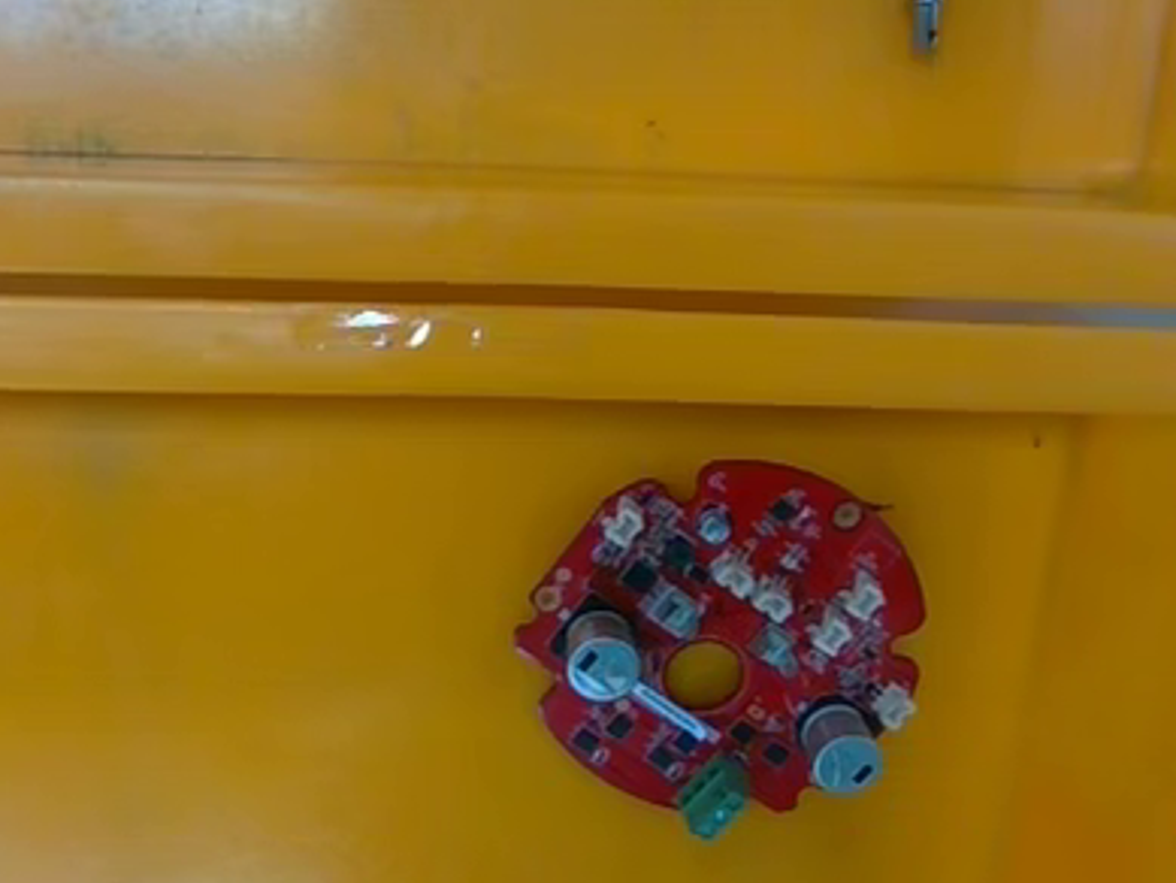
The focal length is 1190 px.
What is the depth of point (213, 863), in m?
0.296
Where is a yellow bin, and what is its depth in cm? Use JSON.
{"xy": [234, 222], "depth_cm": 19.2}
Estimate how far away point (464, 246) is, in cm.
19.4
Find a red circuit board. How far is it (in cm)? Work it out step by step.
Pixel: (823, 551)
Edges: (571, 751), (877, 515)
Apparent size = sqrt((877 - 571)^2 + (751 - 515)^2) = 386 px
True size: about 9.0 cm
Distance from the camera = focal length * true size / apparent size = 1190 * 9.0 / 386 = 27.7 cm
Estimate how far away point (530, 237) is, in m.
0.194
